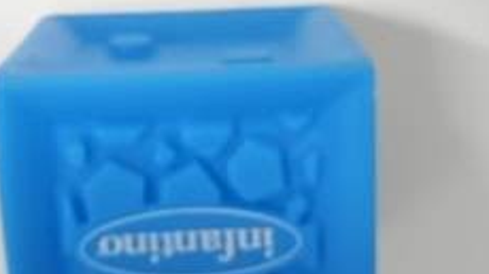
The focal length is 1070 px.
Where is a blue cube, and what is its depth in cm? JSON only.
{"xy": [186, 153], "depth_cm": 15.4}
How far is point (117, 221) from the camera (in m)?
0.156
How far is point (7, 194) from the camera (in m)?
0.152
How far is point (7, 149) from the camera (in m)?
0.150
